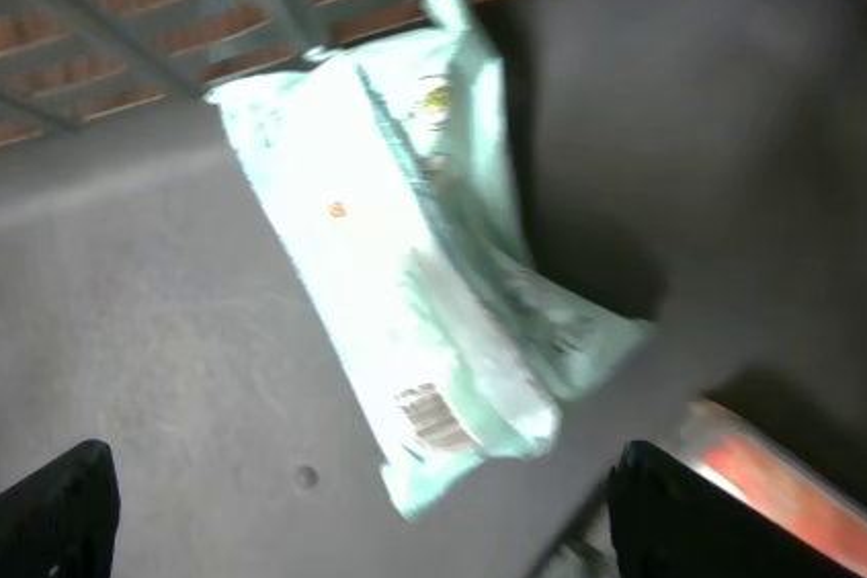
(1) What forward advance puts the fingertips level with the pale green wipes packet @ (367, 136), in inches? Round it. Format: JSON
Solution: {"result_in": 3}
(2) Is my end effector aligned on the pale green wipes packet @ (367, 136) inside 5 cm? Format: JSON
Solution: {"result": true}
